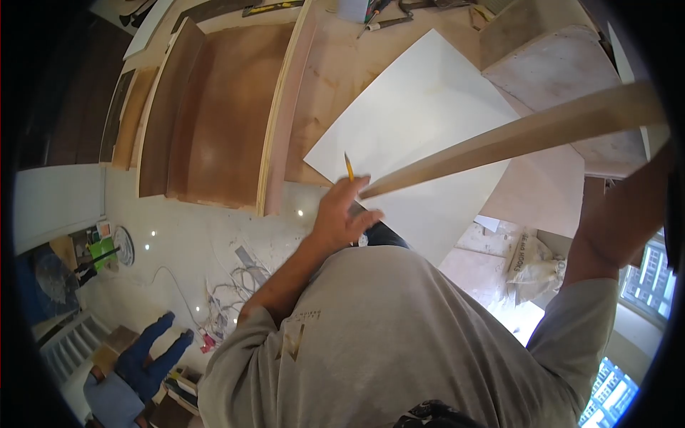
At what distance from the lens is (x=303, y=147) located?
22.03 inches

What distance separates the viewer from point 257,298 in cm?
34.1

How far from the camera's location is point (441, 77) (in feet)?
1.76

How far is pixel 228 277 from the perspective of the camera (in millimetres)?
1378

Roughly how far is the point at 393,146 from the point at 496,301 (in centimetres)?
192.5

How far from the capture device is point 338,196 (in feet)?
1.20

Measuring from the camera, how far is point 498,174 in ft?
1.92

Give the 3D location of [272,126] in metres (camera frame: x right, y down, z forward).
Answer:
(-0.153, -0.191, 0.398)

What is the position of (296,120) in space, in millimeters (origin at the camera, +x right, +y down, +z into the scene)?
(-138, -270, 540)

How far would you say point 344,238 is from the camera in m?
0.36

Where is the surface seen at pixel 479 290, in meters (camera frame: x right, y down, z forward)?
(1.089, 0.579, 1.516)

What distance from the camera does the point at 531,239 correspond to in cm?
145.5

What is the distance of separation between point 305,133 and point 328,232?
32.9cm

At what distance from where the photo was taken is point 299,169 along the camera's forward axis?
22.48 inches
